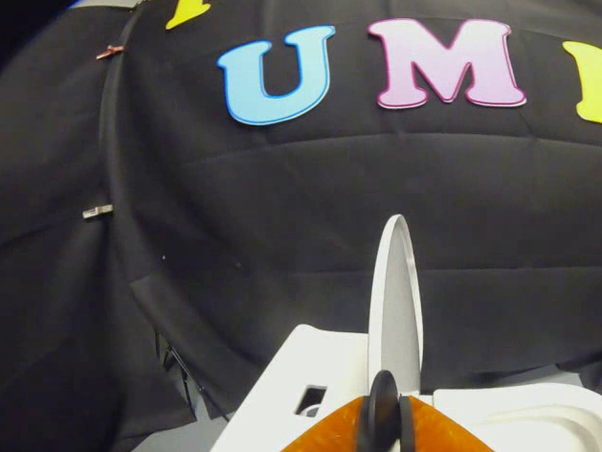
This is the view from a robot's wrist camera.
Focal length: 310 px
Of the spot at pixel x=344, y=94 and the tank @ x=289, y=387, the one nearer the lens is the tank @ x=289, y=387.
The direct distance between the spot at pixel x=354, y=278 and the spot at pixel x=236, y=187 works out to 42 centimeters.
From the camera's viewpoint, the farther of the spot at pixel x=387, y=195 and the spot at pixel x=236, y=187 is the spot at pixel x=236, y=187.
